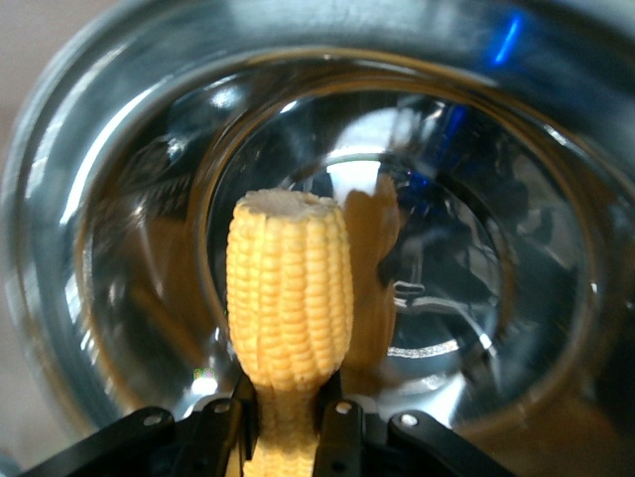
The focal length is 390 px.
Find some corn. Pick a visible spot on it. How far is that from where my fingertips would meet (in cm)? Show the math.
Where the fingertips would meet: pixel (294, 380), depth ≈ 16.4 cm
Corn: pixel (288, 288), depth ≈ 12.0 cm
Ahead = object depth - fingertip depth = 12.0 - 16.4 = -4.4 cm
Right of the fingertips ≈ 0.1 cm
Down from the fingertips ≈ -4.5 cm
Straight-line distance = sqrt(ahead^2 + right^2 + down^2) = sqrt((-4.4)^2 + 0.1^2 + (-4.5)^2) = 6.3 cm
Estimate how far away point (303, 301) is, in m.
0.123
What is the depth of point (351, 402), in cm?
12.0
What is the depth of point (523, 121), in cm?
23.1
